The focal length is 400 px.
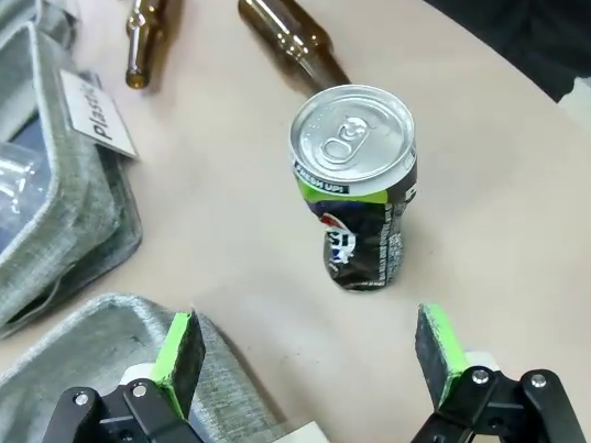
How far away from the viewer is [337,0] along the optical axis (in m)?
0.390

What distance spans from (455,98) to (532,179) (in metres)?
0.096

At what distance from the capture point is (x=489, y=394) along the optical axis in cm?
8.9

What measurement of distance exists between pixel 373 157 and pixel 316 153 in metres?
0.024

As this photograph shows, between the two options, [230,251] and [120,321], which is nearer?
[120,321]

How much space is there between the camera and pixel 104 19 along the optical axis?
491mm

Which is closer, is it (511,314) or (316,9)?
(511,314)

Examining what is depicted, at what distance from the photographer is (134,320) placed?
0.788 feet

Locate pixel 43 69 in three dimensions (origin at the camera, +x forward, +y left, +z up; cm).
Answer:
(29.2, 22.8, 13.6)

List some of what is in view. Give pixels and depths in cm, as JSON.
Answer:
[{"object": "can", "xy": [354, 189], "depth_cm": 15.8}]

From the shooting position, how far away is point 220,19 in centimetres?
41.8

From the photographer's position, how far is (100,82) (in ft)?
1.396

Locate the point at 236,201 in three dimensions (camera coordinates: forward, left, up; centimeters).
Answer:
(31.6, 4.7, 1.6)

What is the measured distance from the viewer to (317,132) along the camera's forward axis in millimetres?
170

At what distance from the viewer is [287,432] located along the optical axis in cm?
23.9

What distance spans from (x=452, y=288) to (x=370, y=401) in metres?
0.093

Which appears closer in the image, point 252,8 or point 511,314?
point 511,314

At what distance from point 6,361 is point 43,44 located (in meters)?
0.321
